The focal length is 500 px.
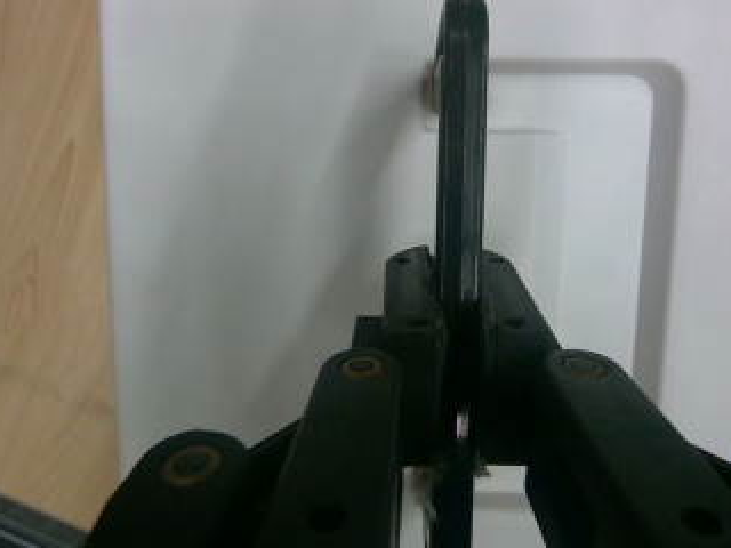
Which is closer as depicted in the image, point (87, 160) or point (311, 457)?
point (311, 457)

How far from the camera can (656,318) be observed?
18.4 centimetres

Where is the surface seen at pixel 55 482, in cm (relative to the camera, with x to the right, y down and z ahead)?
(-20.4, 13.9, 33.8)

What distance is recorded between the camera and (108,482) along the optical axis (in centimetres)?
33.5

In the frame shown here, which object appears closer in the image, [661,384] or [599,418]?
[599,418]

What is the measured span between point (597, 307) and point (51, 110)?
33.2 cm

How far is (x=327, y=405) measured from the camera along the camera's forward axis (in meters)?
0.07

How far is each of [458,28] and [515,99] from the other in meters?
0.11

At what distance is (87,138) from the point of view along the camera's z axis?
0.32 metres

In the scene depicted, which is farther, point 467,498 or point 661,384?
point 661,384

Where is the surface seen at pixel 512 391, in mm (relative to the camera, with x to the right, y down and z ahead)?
(24, 19, 77)

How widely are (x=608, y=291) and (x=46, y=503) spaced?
37.2cm

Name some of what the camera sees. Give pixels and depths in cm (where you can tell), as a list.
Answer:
- lid [256, 229]
- thin black handle [462, 138]: 8.3 cm

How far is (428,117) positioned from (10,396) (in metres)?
0.33

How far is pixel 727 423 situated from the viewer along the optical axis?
0.18m

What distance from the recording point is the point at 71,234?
1.054 feet

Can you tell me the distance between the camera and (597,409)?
62 millimetres

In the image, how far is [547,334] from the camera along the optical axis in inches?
3.05
